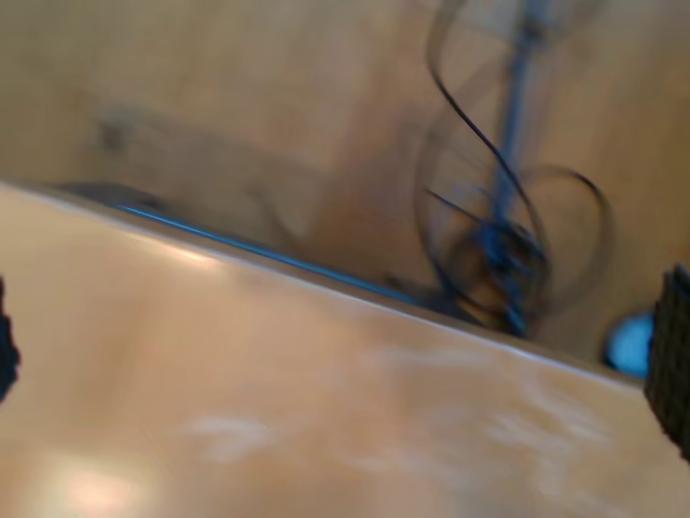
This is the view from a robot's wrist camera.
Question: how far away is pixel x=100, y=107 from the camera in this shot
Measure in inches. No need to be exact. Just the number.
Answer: 24

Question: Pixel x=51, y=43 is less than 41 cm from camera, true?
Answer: no

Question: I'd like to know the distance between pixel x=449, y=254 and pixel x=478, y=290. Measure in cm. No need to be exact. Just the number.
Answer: 5

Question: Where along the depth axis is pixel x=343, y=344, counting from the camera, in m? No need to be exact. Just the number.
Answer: 0.32

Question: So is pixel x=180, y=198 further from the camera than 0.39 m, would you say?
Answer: yes

